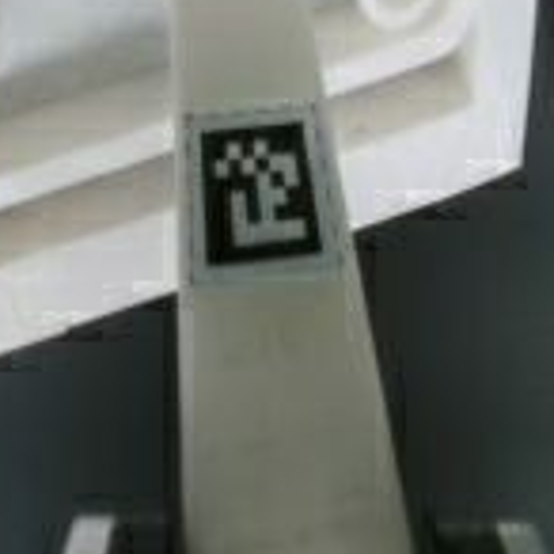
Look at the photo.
I need to know: is pixel 62,438 nearer the camera than pixel 123,70 is? Answer: no
Pixel 396,415 is how far from the camera? Answer: roughly 30.0 cm
Depth to pixel 514,305, please. Answer: roughly 28.7 cm
What's the as-the-crow-flies distance from pixel 396,415 to pixel 77,445? Answer: roughly 15.4 cm
Estimate depth: pixel 358,237. Answer: roughly 26.1 cm
Estimate depth: pixel 502,244. Answer: roughly 27.4 cm
